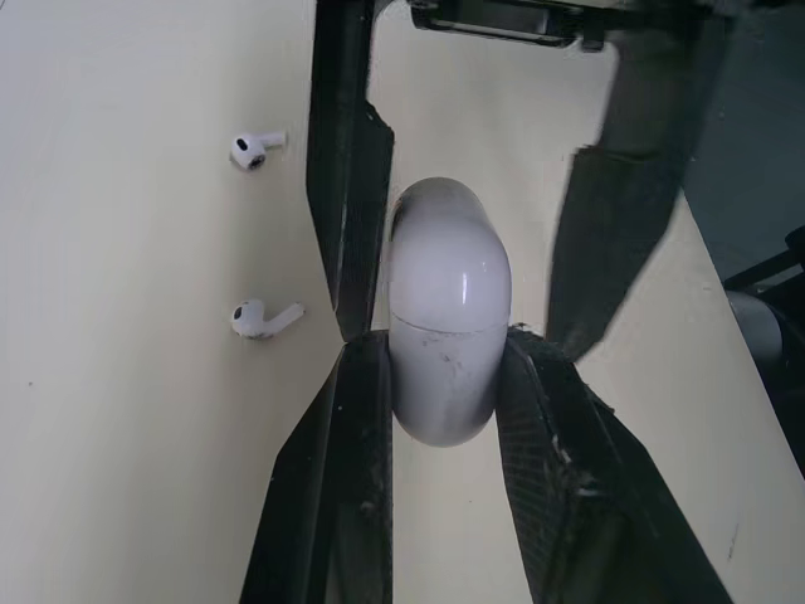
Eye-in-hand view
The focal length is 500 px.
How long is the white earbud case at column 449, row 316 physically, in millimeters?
52 mm
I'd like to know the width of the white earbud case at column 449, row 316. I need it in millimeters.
20 mm
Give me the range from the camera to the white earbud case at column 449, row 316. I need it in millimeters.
77 mm
